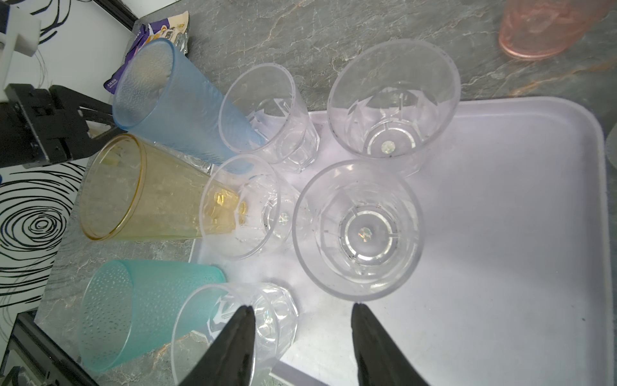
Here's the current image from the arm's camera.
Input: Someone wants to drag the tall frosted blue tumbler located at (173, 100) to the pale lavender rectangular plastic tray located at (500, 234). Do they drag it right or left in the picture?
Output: Right
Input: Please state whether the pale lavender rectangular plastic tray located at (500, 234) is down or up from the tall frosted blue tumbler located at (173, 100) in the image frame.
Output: Down
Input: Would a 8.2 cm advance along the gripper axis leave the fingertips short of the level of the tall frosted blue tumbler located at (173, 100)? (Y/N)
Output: Y
